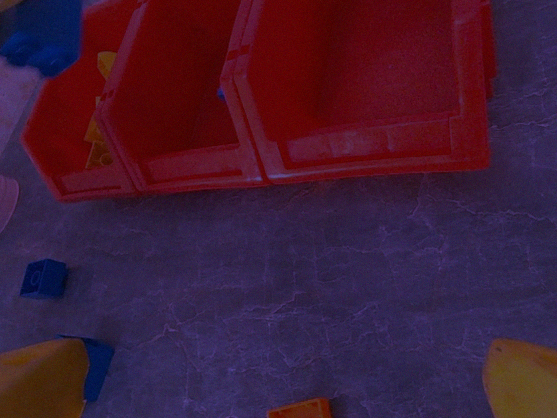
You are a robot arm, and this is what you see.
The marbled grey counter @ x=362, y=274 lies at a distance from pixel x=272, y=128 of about 97 millimetres.
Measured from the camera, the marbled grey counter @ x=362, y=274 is 219 millimetres away.
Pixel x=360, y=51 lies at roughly 276 millimetres from the camera.
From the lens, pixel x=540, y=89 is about 204 millimetres away.
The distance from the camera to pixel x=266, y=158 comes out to 230 millimetres.
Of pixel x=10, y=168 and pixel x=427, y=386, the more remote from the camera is pixel x=10, y=168.
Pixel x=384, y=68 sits 259 millimetres from the camera.
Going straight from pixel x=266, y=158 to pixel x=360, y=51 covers 114 millimetres.
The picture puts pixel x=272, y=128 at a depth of 227 millimetres.
